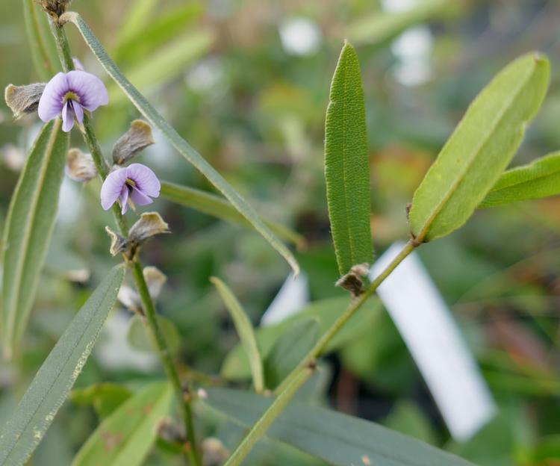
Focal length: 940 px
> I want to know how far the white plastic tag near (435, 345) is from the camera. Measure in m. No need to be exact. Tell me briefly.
Looks like 0.31 metres.
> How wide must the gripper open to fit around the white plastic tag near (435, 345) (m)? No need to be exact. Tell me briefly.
Best guess: 0.02 metres.
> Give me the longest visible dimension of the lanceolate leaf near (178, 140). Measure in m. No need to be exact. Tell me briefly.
close to 0.06 metres
